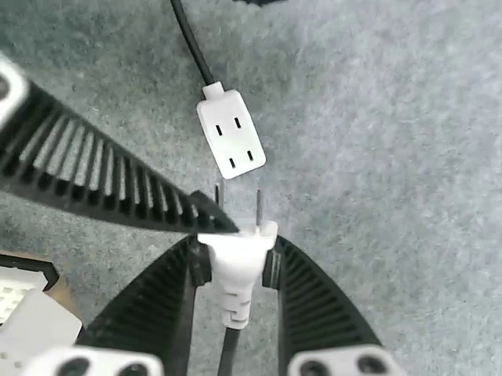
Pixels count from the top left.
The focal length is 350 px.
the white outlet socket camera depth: 0.214 m
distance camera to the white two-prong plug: 0.114 m
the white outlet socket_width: 0.030 m
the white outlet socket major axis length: 0.057 m
